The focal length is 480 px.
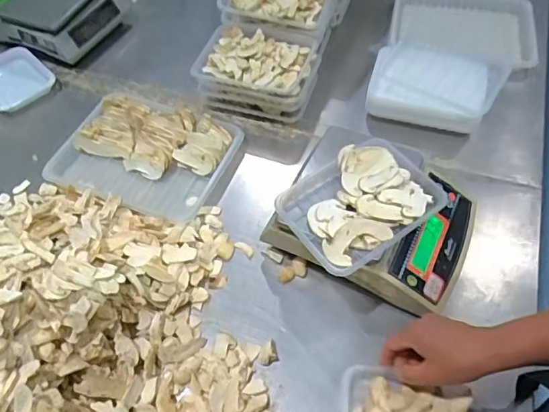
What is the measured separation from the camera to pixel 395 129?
0.80m

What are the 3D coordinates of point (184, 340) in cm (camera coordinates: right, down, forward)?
(-11.2, 16.9, 60.3)

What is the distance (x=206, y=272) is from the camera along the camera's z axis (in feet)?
2.14

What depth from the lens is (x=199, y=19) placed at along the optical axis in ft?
3.23

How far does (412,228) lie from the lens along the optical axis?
56.7 centimetres

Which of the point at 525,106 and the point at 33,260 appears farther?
the point at 525,106

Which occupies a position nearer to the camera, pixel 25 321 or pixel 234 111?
pixel 25 321

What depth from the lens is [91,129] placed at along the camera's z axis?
2.489 feet

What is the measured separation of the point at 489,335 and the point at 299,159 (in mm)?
412

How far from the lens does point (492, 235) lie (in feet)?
2.21

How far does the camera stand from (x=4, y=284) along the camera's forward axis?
0.48 meters

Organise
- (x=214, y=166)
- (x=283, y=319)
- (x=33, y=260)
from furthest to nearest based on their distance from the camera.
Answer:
(x=214, y=166) → (x=283, y=319) → (x=33, y=260)

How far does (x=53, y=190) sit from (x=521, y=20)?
0.91 m

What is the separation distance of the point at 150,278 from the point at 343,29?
63.7 cm

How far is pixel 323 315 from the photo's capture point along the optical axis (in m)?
0.62

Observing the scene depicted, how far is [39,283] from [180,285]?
0.17m

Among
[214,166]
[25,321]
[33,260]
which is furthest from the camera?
[214,166]

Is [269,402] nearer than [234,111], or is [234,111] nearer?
[269,402]

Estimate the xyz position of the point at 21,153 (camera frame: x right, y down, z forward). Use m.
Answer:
(-0.424, -0.088, 0.806)

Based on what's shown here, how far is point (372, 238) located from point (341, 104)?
1.124 ft

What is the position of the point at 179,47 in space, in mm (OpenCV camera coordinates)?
(-191, -320, 968)

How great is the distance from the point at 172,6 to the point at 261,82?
15.91 inches

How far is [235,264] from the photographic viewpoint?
0.67 metres
